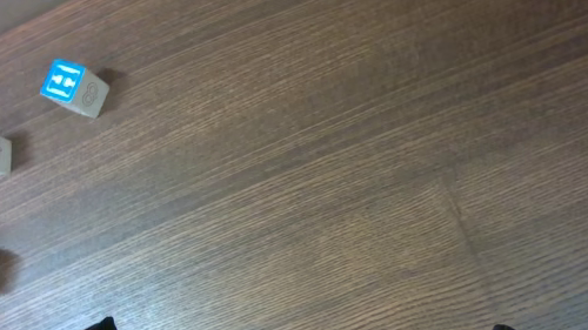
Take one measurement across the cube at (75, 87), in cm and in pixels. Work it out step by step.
Actual size ≈ 3.3 cm
Edges: (66, 107), (85, 69)
Size in pixels = sqrt((85 - 66)^2 + (107 - 69)^2) = 42 px
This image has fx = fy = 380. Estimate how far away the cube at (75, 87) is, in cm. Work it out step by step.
Distance = focal length * actual size / size in pixels = 380 * 3.3 / 42 = 29.9 cm
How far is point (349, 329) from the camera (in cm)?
25.1
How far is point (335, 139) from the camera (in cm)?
27.9
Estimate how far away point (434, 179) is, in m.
0.262
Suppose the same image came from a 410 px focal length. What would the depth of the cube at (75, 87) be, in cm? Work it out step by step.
Distance = focal length * actual size / size in pixels = 410 * 3.3 / 42 = 32.2 cm
